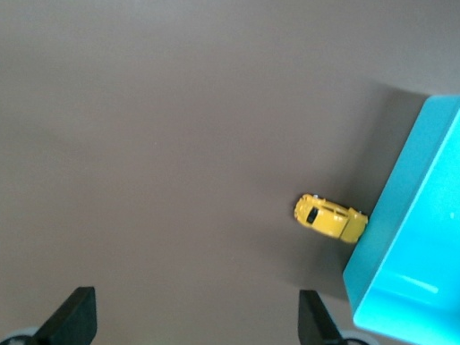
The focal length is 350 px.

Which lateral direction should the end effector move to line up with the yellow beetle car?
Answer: right
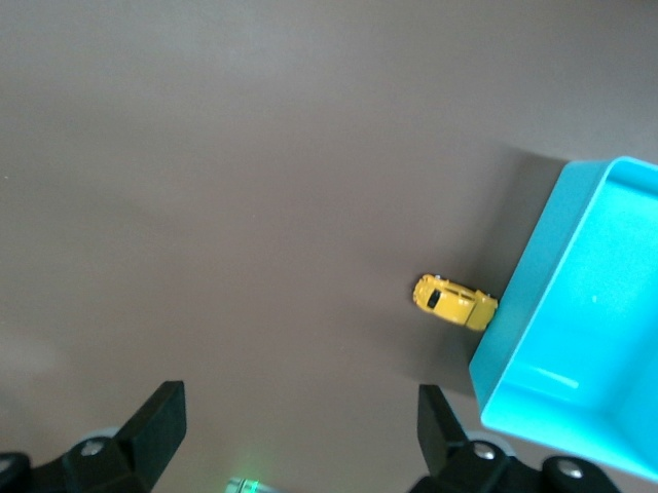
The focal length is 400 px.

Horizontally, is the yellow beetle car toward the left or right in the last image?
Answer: right
